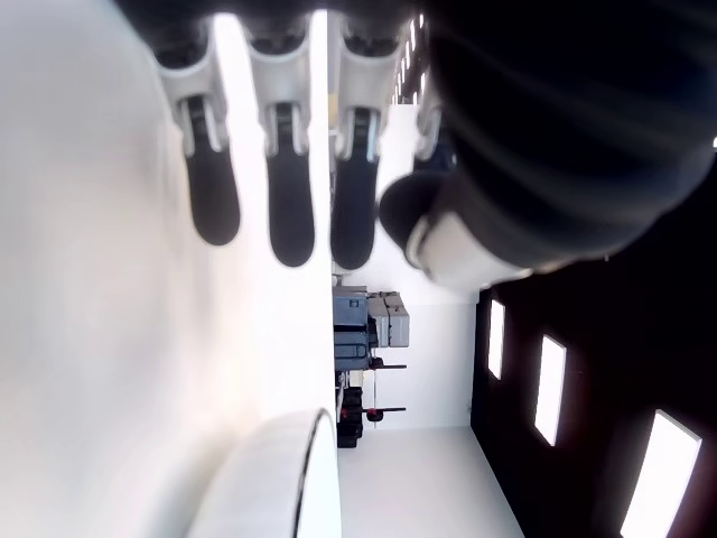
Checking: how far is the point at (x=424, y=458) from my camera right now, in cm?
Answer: 337.5 cm from the camera.
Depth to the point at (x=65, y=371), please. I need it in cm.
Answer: About 6.1 cm.
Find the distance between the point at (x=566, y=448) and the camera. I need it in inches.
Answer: Looks like 97.5 in.
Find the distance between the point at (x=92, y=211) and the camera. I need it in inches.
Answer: 2.7 in.
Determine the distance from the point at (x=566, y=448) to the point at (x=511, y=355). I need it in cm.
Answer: Estimated: 94.3 cm.
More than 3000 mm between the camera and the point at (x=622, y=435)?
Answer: no
